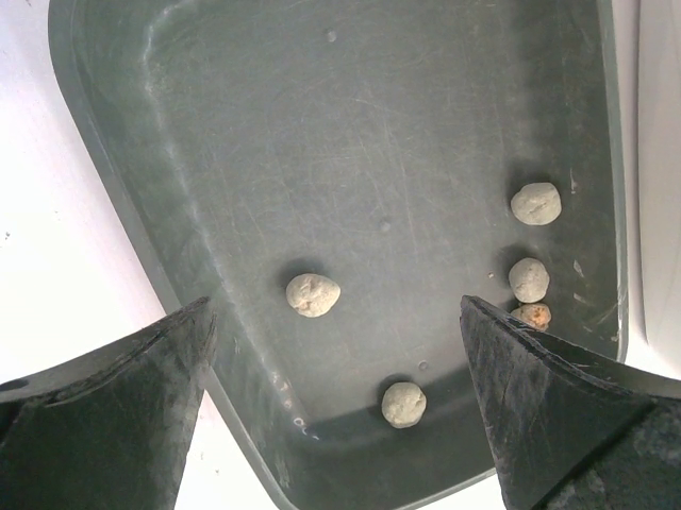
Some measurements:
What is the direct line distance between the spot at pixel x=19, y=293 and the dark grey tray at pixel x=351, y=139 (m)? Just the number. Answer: 0.215
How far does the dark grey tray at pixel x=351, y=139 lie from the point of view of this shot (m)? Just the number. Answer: 0.254
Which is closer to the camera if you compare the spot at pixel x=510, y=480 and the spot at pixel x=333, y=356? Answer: spot at pixel x=510, y=480
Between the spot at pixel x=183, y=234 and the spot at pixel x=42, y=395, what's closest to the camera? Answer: spot at pixel x=42, y=395
